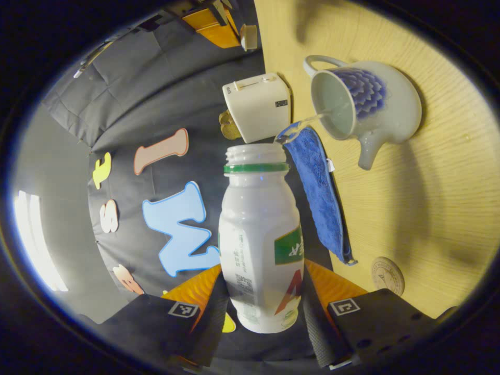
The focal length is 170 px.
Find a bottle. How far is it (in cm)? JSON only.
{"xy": [261, 241], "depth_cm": 8.1}
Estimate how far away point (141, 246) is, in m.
0.578
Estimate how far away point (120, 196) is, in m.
0.631
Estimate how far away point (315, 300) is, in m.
0.073
